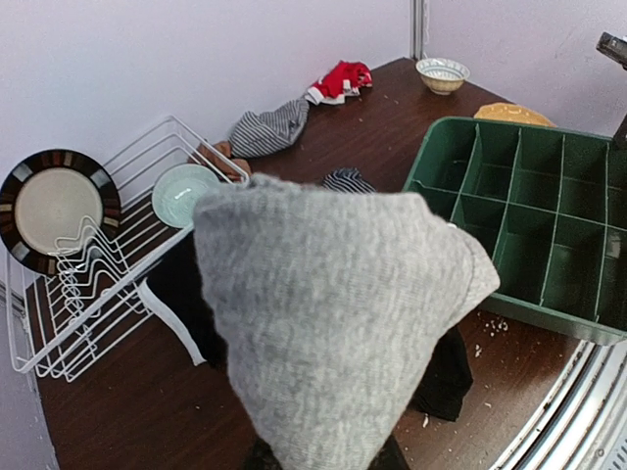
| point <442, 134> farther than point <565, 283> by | 10.1 centimeters |
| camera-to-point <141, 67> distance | 44.3 centimeters |
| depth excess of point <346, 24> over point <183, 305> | 30.8 centimeters |
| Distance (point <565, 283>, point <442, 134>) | 23.6 centimeters |
